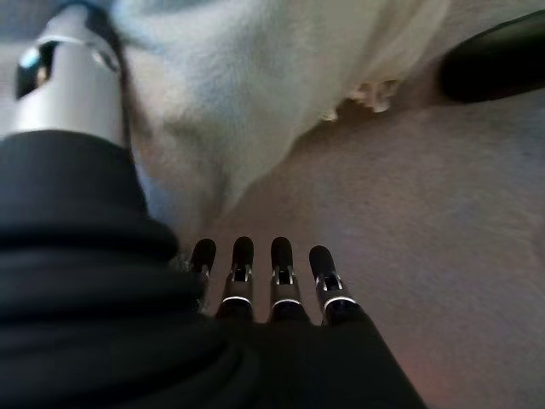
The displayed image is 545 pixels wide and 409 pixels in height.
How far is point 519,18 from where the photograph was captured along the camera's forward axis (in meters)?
0.229

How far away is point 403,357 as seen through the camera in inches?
18.76

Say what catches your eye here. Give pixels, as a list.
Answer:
- cushion [256,94]
